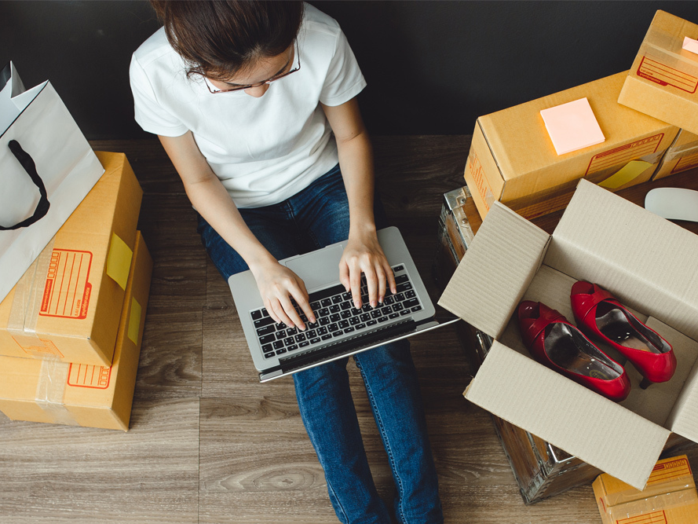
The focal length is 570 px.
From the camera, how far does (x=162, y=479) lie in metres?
1.31

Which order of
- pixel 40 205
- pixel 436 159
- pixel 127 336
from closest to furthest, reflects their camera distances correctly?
pixel 40 205, pixel 127 336, pixel 436 159

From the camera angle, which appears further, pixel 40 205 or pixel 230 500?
pixel 230 500

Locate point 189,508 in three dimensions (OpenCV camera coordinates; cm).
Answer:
(-36, 56, 129)

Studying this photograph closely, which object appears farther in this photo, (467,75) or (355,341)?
(467,75)

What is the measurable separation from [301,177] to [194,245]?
0.47 metres

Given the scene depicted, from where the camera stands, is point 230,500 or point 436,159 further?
point 436,159

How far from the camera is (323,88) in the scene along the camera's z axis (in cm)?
107

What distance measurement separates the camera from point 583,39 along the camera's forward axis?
4.38ft

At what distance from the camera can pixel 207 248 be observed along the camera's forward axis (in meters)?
1.26

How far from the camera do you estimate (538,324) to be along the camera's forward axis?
970 millimetres

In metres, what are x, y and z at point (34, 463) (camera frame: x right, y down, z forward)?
(-0.74, 0.47, 1.32)

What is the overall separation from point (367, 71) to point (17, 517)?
1329 mm

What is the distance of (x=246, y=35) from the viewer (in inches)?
30.0

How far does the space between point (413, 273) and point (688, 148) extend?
552 millimetres

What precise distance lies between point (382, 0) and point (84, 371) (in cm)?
104

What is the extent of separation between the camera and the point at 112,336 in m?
1.24

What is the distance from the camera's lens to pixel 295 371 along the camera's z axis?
1.04 m

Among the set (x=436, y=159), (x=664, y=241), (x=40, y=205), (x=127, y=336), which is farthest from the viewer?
(x=436, y=159)

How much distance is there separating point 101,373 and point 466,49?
3.71ft

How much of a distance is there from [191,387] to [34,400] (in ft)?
1.12

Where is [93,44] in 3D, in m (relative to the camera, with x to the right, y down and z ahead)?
(-0.61, -0.52, 1.35)

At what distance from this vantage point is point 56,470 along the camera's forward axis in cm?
132
